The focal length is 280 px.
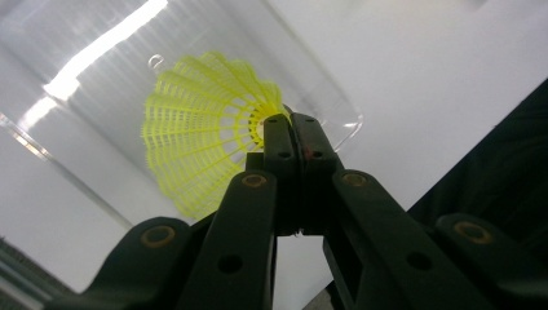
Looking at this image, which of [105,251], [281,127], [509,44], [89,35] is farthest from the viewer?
[509,44]

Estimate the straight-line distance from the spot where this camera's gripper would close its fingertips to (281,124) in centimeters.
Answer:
1.8

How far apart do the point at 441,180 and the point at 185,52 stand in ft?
0.985

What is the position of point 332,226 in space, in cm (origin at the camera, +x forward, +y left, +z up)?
(8.5, -1.8, -2.2)

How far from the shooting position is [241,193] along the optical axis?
75mm

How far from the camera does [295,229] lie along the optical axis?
9.1 cm

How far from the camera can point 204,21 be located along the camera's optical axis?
0.227 meters

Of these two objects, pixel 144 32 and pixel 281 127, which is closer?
pixel 281 127

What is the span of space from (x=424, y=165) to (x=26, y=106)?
0.354 meters

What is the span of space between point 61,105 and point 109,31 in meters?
0.069

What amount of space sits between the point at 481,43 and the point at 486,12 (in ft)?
0.092

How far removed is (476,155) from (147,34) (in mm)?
366

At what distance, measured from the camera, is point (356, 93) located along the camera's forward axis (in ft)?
0.848

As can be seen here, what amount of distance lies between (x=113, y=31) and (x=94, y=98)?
55 millimetres

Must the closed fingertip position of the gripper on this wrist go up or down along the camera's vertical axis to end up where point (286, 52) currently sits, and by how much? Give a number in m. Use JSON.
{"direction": "up", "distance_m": 0.084}

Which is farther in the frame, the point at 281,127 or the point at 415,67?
the point at 415,67

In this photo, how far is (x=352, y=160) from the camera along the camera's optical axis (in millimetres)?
269

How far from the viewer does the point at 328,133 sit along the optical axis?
260mm

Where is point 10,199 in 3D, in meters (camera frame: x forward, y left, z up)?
(0.225, 0.212, -0.036)

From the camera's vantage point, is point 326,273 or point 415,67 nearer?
point 415,67

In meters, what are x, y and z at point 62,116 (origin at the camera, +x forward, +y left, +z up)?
(0.221, 0.168, 0.031)

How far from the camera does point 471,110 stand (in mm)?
280

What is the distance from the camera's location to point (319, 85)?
0.826ft

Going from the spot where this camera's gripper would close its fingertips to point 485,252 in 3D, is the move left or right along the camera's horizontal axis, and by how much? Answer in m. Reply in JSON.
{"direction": "right", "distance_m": 0.038}

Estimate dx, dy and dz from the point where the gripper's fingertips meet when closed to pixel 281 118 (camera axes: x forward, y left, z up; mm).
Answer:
(27, 1, 13)

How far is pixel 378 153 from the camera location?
27.2cm

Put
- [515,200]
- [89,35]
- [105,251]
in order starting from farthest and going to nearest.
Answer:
[515,200] → [105,251] → [89,35]
